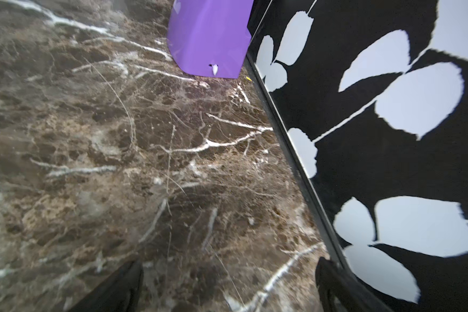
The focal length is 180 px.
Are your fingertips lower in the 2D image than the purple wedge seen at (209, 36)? Yes.
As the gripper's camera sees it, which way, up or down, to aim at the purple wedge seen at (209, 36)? Nudge it up.
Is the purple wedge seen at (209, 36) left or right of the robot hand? Left, no doubt.
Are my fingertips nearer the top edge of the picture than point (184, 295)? Yes.
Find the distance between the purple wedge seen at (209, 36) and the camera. 23.2 cm from the camera.
